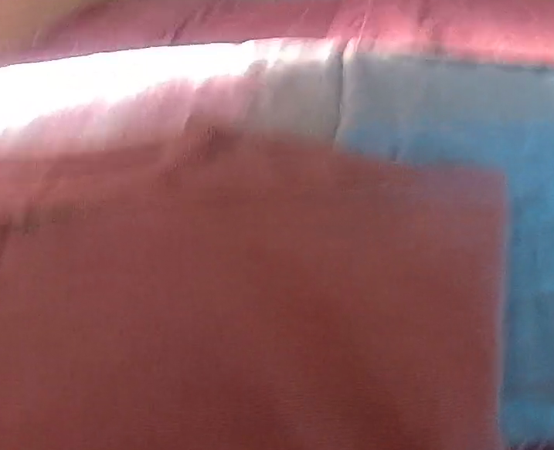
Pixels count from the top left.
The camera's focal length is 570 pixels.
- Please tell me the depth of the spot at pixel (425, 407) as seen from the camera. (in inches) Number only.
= 6.3
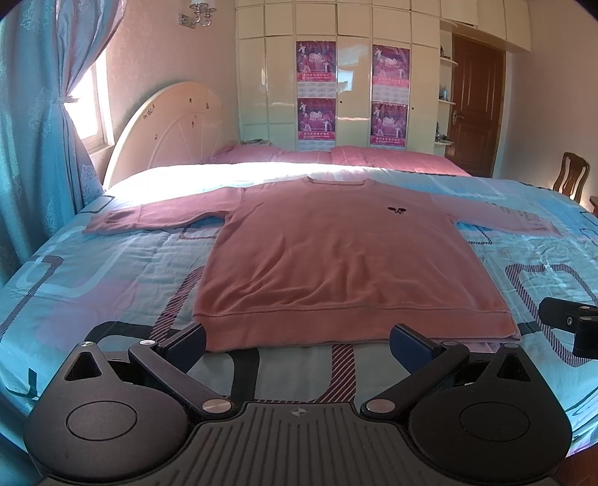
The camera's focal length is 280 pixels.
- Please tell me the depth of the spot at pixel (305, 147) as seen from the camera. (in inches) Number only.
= 112.5
